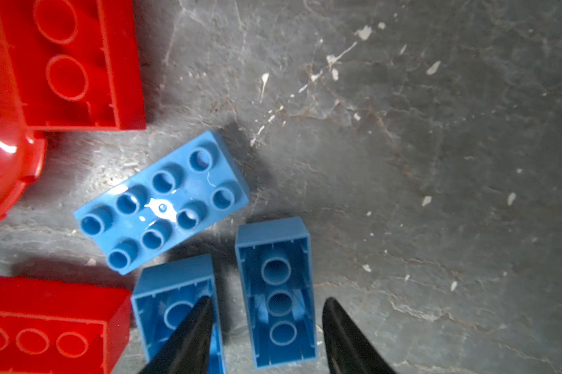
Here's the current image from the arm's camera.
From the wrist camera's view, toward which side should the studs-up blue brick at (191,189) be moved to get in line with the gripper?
right
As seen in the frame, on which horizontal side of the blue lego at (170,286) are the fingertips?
right
